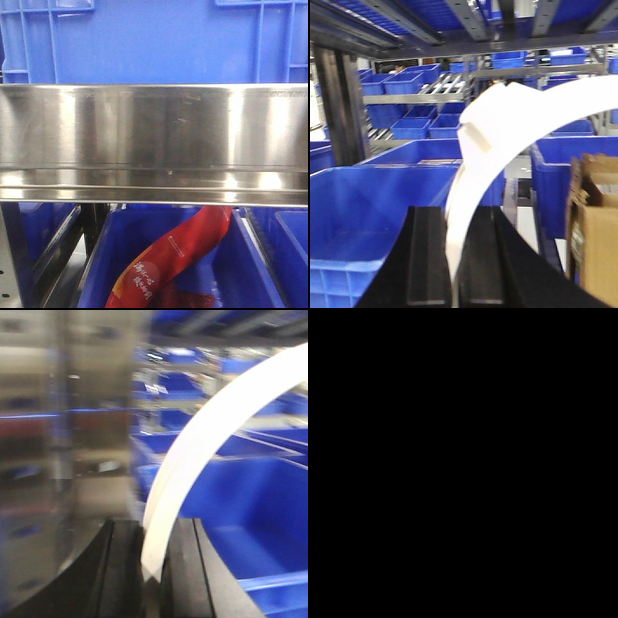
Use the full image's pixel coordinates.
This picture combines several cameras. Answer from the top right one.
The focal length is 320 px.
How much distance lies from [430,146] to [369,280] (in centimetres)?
76.3

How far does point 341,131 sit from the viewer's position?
86.1cm

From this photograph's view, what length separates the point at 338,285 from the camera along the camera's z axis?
0.287m

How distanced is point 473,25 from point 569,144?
0.571m

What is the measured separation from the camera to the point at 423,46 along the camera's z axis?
0.973 metres

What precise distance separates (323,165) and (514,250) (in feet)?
3.366

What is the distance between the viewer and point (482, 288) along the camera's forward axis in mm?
78

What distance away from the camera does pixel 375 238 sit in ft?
2.192

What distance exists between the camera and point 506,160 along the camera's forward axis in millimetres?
102

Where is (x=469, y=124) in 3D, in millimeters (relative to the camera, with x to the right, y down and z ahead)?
(2, -10, 111)

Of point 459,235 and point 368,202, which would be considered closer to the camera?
point 459,235

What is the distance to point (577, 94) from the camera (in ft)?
0.331

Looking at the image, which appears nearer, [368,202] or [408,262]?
[408,262]

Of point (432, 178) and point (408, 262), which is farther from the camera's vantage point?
point (432, 178)

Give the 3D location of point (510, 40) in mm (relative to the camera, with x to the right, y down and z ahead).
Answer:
(135, -337, 926)

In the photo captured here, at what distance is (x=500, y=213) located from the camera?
107 mm

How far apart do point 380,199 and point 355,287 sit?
0.413m
